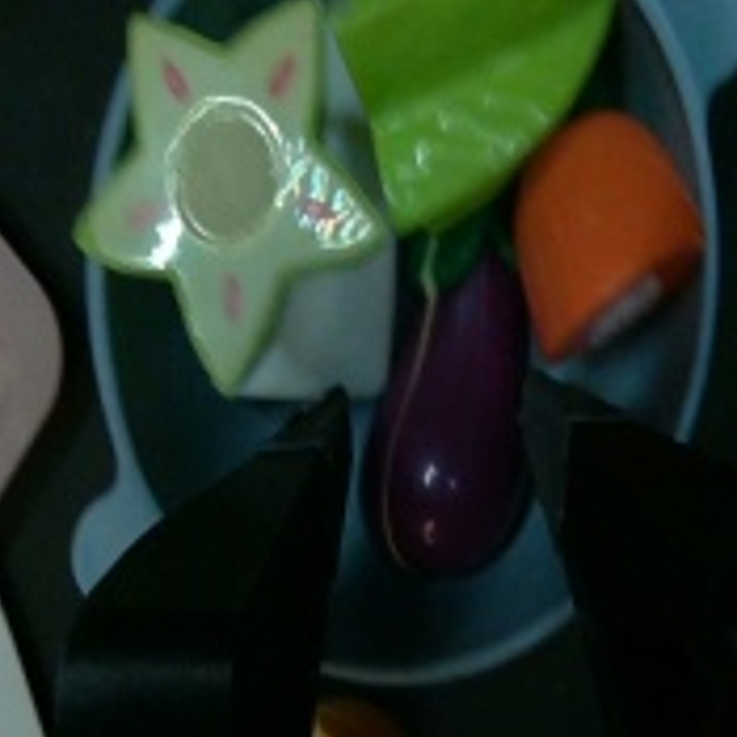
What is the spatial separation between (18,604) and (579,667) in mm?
161

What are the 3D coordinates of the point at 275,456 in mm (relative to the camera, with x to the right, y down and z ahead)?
(-15, 11, 112)

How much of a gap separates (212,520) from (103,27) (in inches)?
5.03

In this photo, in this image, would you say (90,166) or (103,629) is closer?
(103,629)

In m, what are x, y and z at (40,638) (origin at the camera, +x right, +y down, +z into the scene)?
(-0.092, 0.057, 0.194)

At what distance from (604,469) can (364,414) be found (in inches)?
2.96

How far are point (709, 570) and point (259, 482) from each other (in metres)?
0.064

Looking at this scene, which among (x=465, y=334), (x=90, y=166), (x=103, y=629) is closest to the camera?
(x=103, y=629)

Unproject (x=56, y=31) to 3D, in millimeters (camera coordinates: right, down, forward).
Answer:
(-83, -67, 178)

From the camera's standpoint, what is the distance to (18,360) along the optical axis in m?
0.181

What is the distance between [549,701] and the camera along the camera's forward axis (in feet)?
0.642

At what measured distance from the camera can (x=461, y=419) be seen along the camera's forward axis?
148 millimetres

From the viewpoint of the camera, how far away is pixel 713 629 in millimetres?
72

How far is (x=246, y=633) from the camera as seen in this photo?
7.7cm

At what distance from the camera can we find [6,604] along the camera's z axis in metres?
0.192

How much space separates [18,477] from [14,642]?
0.034 metres

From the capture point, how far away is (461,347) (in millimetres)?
149

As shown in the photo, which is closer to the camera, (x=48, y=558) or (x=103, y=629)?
(x=103, y=629)

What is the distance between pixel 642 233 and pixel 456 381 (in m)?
0.046

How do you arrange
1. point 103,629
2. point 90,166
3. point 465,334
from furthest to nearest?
1. point 90,166
2. point 465,334
3. point 103,629

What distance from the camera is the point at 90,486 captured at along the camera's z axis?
7.46 inches

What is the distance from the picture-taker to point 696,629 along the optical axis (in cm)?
7.5
